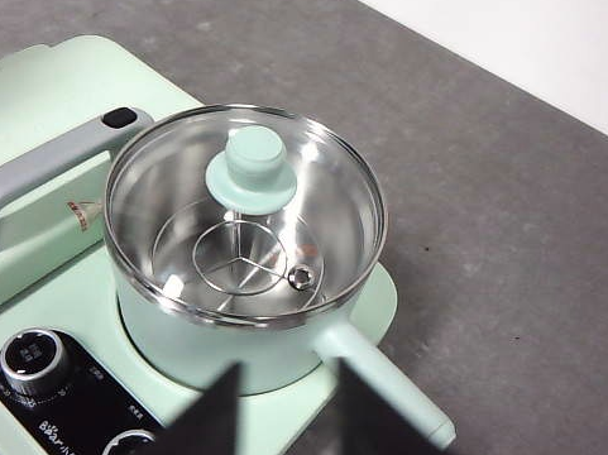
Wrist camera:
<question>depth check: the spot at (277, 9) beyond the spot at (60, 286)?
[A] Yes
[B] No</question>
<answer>A</answer>
